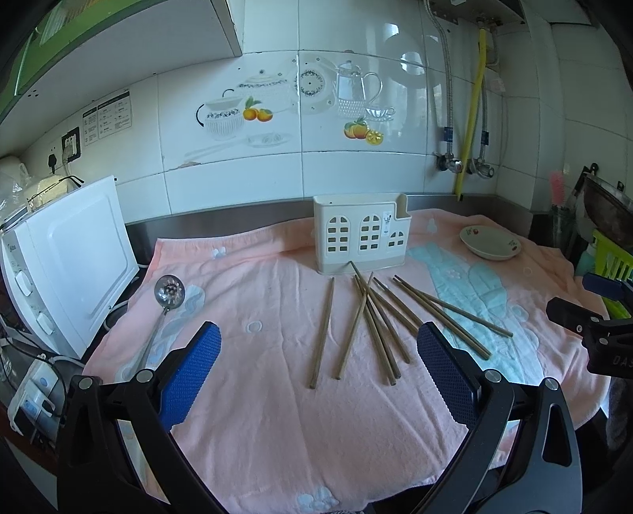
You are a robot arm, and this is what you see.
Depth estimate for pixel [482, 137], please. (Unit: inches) 20.7 in
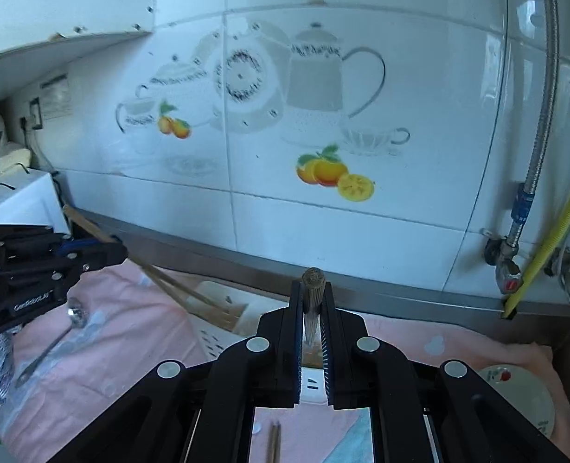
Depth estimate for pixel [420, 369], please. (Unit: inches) 2.5 in
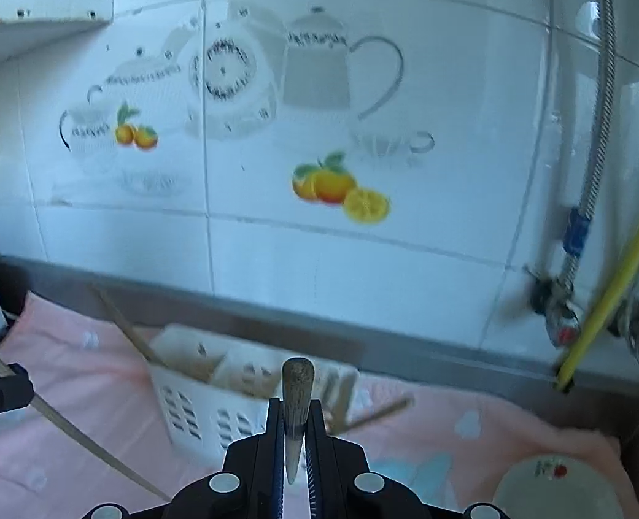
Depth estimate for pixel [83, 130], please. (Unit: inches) 15.8 in
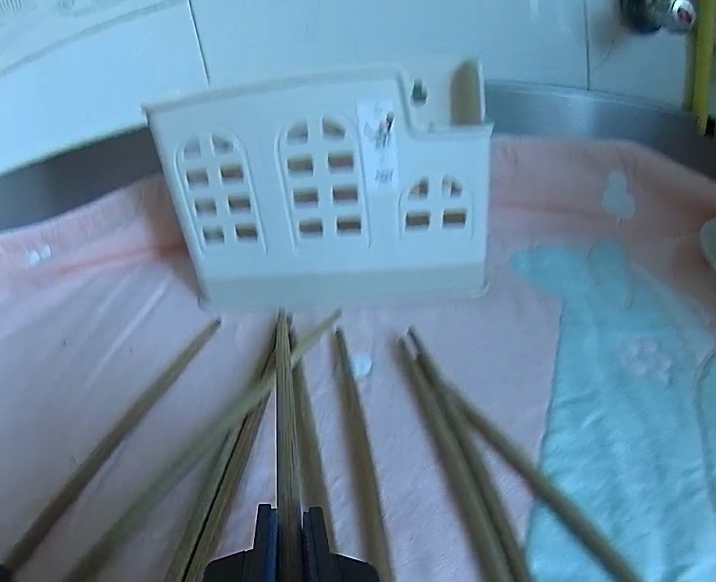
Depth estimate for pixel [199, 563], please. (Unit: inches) 6.0 in
